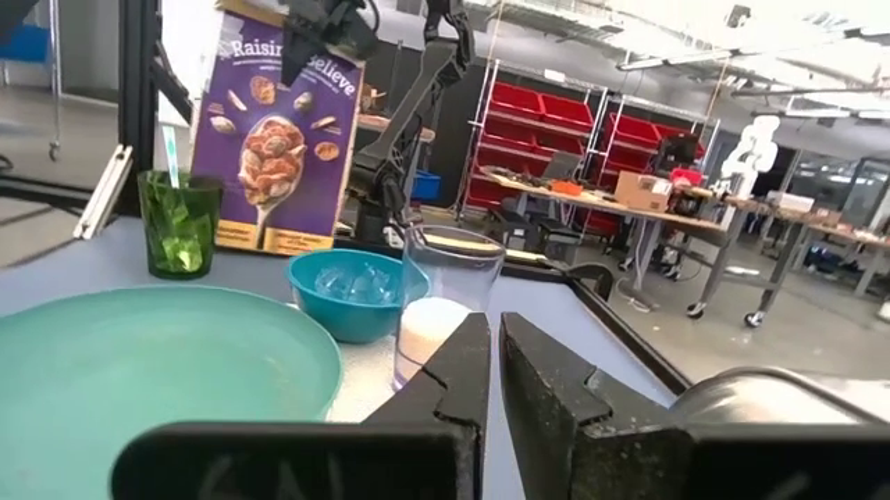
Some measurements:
Query: How far is the fingertip position from the green cup? (in centimetres)
Result: 43.7
Query: distance left right from fingers to the small teal bowl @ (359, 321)? (in centimetres)
Result: 9.2 to the left
Query: How far is the small teal bowl from where the picture was taken? (in centimetres)
Result: 41.0
